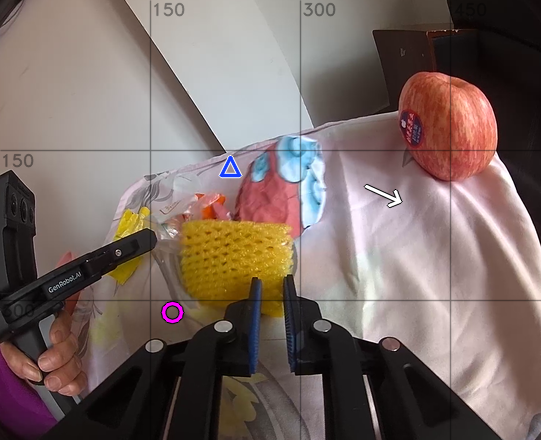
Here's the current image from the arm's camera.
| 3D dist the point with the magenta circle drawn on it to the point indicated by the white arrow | 0.195 metres |
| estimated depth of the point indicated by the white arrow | 0.139 metres |
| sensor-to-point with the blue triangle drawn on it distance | 0.248 metres |
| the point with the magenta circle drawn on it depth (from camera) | 0.162 metres |
